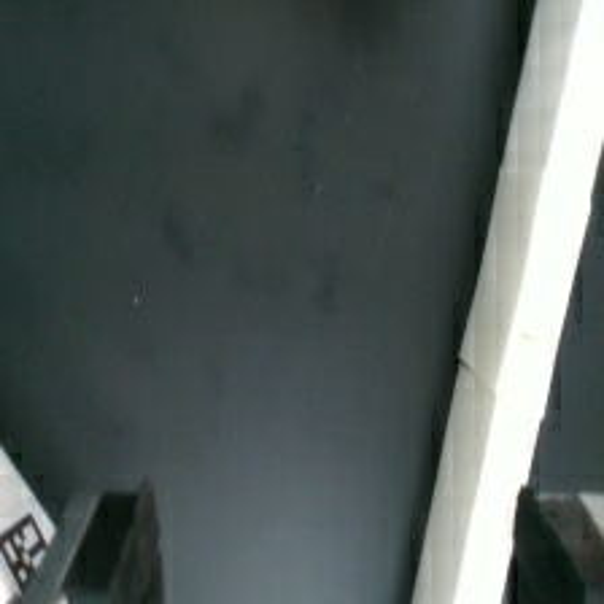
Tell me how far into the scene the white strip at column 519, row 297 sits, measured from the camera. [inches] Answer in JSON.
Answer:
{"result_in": 6.6}
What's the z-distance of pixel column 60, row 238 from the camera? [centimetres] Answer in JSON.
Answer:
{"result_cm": 16.8}
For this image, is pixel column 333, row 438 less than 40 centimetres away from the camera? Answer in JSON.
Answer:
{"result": true}
